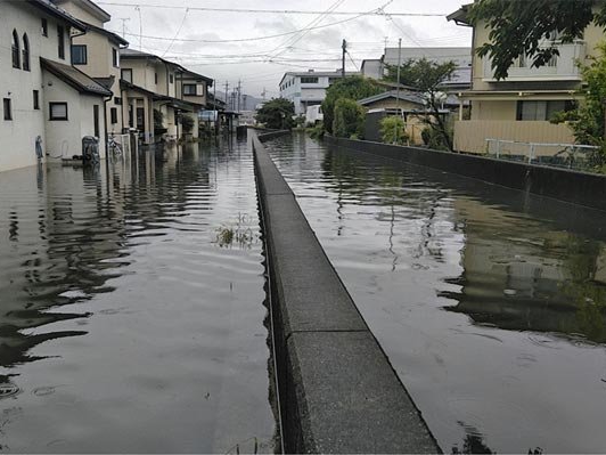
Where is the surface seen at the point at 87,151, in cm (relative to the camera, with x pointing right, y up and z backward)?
(-873, 309, -2657)

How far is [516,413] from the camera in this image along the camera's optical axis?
3927 millimetres

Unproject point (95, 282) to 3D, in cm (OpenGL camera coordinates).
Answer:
(-225, -59, -712)

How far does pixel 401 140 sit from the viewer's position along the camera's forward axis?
3495 centimetres

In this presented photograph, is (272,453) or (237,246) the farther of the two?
(237,246)

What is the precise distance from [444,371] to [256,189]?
13.2 metres

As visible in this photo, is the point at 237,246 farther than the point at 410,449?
Yes

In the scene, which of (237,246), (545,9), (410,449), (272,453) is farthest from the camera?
(237,246)

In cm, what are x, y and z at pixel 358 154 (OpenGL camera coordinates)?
(300, 395, -3575)

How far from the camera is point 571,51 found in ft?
104

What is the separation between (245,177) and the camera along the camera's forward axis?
2150cm

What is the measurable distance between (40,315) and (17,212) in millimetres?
7191

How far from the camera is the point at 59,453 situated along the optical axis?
350 cm

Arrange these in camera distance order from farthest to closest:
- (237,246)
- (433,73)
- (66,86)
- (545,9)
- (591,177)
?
(433,73), (66,86), (591,177), (237,246), (545,9)

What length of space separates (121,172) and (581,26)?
60.8 feet

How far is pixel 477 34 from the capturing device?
3264 centimetres

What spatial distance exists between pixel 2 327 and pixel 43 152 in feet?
72.8

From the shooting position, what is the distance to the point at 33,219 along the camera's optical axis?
11545 millimetres

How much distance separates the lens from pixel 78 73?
29.2m

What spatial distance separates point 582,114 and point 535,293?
14.5 meters

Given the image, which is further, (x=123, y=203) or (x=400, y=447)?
(x=123, y=203)

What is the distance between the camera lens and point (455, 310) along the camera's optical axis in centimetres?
609

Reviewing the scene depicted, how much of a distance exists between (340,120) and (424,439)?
46997 mm
